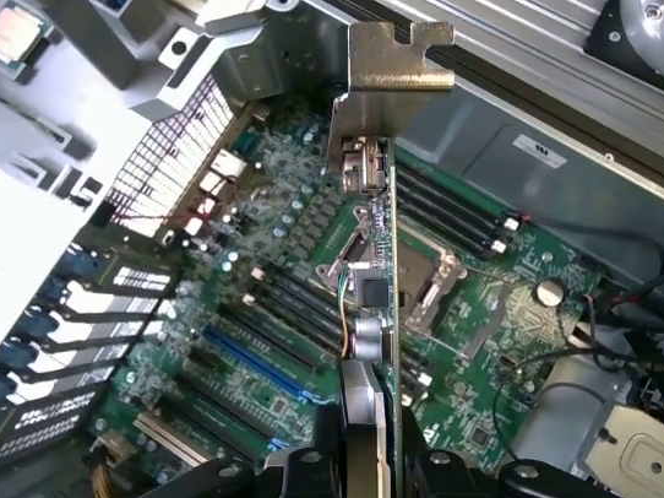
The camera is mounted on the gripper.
Q1. From this vantage point, how far off is pixel <36, 69>?
(A) 0.428 metres
(B) 0.839 metres
A1. (A)

Q2. distance camera pixel <118, 454>
(A) 0.348 metres
(B) 0.119 metres
(C) 0.204 metres
(D) 0.070 metres
A2. (A)

Q3. what is distance of pixel <371, 158> to the camera
(A) 0.062 metres
(B) 0.586 metres
(C) 0.277 metres
(D) 0.131 metres
A3. (D)

Q4. How far does the camera sit from pixel <434, 342>?
(A) 0.374 metres
(B) 0.706 metres
(C) 1.335 metres
(D) 0.198 metres
A4. (A)

Q5. From the camera's point of view, which is nearer: pixel <523, 364> or pixel <273, 125>?
(A) pixel <273, 125>
(B) pixel <523, 364>
A5. (B)

Q6. how far away is pixel <434, 342> from pixel <36, 69>
(A) 1.698 metres
(B) 0.423 metres
(C) 1.068 metres
(D) 0.672 metres
A6. (B)

